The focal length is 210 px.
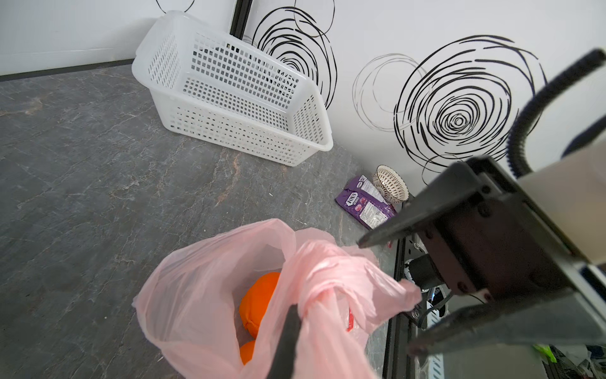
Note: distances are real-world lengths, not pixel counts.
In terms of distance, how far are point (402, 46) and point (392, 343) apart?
0.627 m

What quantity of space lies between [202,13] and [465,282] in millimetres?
734

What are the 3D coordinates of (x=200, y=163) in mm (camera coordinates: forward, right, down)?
(389, -185, -49)

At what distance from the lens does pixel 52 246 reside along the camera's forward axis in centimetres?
23.7

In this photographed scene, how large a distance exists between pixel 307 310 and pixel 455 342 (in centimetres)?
7.7

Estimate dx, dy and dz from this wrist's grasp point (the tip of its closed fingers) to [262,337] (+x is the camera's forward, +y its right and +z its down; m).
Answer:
(0.009, -0.019, 0.017)

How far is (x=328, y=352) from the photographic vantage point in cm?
6.5

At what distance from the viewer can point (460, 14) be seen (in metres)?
0.466

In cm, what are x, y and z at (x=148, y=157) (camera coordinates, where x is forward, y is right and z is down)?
(34.7, -24.9, -5.2)

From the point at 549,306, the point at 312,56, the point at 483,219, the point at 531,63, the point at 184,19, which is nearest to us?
the point at 549,306

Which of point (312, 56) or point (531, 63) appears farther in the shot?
point (312, 56)

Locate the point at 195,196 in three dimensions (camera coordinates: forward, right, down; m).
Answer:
(0.349, -0.174, 0.008)

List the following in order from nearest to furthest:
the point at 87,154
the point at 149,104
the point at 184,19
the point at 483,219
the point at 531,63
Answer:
the point at 483,219 < the point at 87,154 < the point at 149,104 < the point at 184,19 < the point at 531,63

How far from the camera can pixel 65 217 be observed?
25.6cm

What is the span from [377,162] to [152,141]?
0.624 m

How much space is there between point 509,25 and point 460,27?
89 mm

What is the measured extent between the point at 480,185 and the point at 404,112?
1.836 feet

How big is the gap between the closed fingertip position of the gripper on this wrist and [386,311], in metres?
0.059

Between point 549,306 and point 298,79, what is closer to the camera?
point 549,306

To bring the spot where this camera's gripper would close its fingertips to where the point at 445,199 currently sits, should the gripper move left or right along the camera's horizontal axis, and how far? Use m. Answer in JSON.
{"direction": "right", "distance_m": 0.087}

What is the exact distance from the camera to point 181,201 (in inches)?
13.19

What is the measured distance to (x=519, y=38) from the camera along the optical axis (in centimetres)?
45.0

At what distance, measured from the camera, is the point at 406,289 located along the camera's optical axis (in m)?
0.130

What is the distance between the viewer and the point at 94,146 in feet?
1.036

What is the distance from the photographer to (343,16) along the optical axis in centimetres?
55.6

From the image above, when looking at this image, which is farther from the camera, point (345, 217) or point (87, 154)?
point (345, 217)

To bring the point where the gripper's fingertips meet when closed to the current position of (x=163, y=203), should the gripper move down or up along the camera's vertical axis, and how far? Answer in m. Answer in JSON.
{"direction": "up", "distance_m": 0.034}
